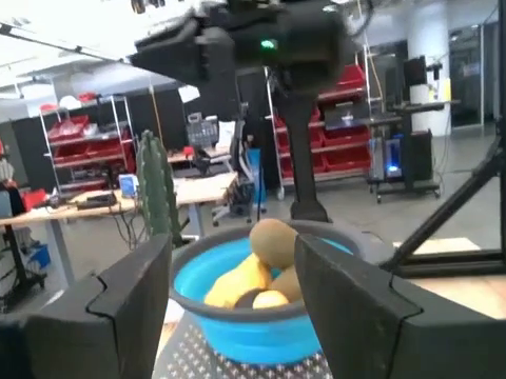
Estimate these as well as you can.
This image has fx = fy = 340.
**From the fingertips, how far forward (along the gripper axis) is the bowl at (x=228, y=317)? (in m) Return JSON.**
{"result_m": 0.118}

**Before grasping, in my camera's picture, do I need to go up or down to point straight at the bowl at (x=228, y=317)? Return JSON.**
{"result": "down"}

